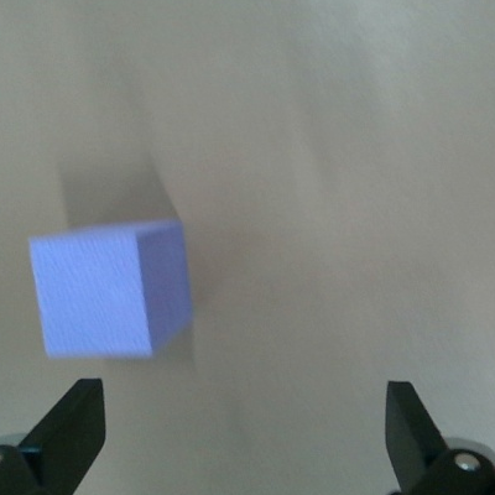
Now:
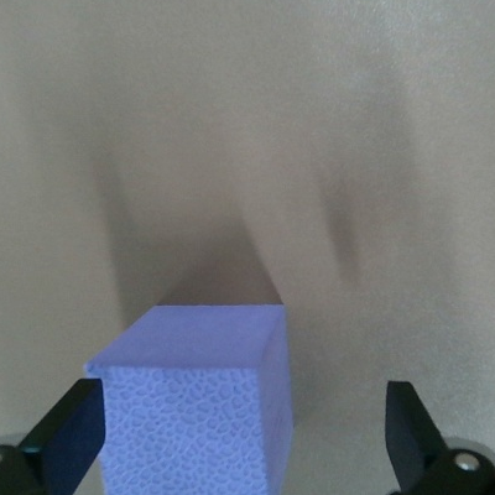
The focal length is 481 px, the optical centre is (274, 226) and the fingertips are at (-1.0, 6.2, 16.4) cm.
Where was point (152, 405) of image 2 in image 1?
[68, 265]
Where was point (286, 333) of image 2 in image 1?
[182, 242]
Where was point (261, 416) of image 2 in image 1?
[142, 271]
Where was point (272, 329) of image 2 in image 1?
[164, 230]
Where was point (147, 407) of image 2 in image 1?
[64, 267]
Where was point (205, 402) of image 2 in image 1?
[103, 260]
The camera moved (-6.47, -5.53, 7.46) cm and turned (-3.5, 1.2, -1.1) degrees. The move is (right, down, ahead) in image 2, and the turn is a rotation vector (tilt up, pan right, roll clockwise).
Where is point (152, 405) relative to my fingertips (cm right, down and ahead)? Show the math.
In image 1: (68, 265)
Lens distortion: small
Corrected for the turn = (68, 265) rotated by (3.5, -1.2, 1.1) degrees = (56, 232)
Disparity in y = 232 - 405 = -173 px
Pixels from centre = 232 - 226 = 6 px
Depth = (focal length * move down - pixels from centre * move ahead) / disparity = (481 * (-5.53) - 6 * 7.46) / (-173) = (-2659.93 - 44.76) / (-173) = -2704.69 / (-173) = 15.6 cm
Right of the camera = (x - centre x) * depth / focal length = (152 - 274) * 15.6 / 481 = -4.0 cm
Down from the camera = (y - centre y) * depth / focal length = (405 - 226) * 15.6 / 481 = 5.8 cm
From the fingertips = (right, down, depth) - fingertips = (-4.0, 5.8, 15.6) - (-1.0, 6.2, 16.4) = (-3.0, -0.4, -0.8) cm
If I closed now, would that point be between the fingertips? maybe
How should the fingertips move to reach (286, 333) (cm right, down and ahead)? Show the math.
In image 1: (182, 242)
Lens distortion: small
Corrected for the turn = (182, 242) rotated by (3.5, -1.2, 1.1) degrees = (172, 211)
Disparity in y = 211 - 333 = -122 px
Pixels from centre = 211 - 226 = -15 px
Depth = (focal length * move down - pixels from centre * move ahead) / disparity = (481 * (-5.53) - (-15) * 7.46) / (-122) = (-2659.93 - (-111.9)) / (-122) = -2548.03 / (-122) = 20.9 cm
Right of the camera = (x - centre x) * depth / focal length = (286 - 274) * 20.9 / 481 = 0.5 cm
Down from the camera = (y - centre y) * depth / focal length = (333 - 226) * 20.9 / 481 = 4.6 cm
From the fingertips = (right, down, depth) - fingertips = (0.5, 4.6, 20.9) - (-1.0, 6.2, 16.4) = (1.5, -1.6, 4.5) cm
If I closed now, would that point be between the fingertips? no
